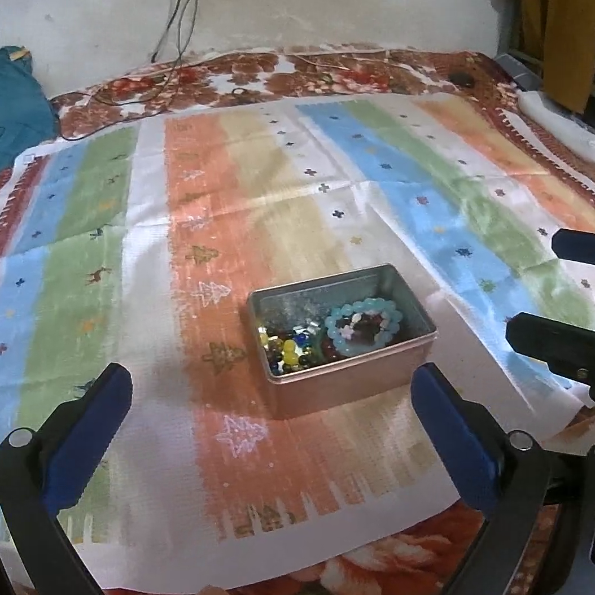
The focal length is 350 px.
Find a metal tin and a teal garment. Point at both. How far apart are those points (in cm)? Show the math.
Metal tin: at (313, 389), depth ≈ 24.8 cm
Teal garment: at (5, 104), depth ≈ 70.7 cm
Gap across the image ≈ 99.7 cm
Depth gap = 70.7 - 24.8 = 45.9 cm
Total distance = sqrt(gap across the image^2 + depth gap^2) = sqrt(99.7^2 + 45.9^2) = 109.8 cm
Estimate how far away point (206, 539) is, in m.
0.189
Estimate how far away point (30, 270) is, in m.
0.408
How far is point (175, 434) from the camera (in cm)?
25.7
